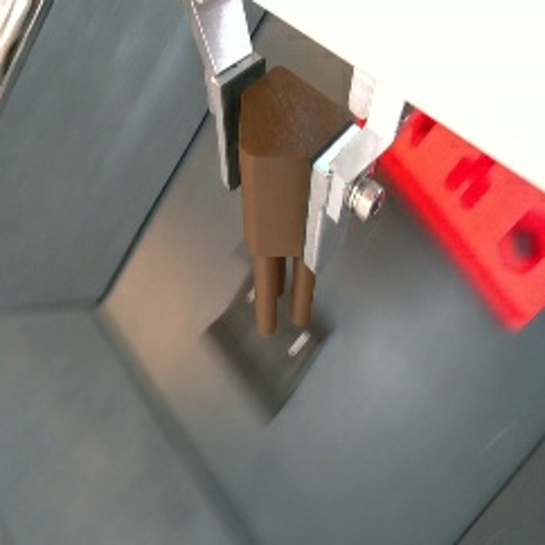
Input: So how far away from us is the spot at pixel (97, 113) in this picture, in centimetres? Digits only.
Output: 46.0
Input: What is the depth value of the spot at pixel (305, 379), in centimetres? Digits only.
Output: 43.7
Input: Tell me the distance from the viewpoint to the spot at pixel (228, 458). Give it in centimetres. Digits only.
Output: 46.3
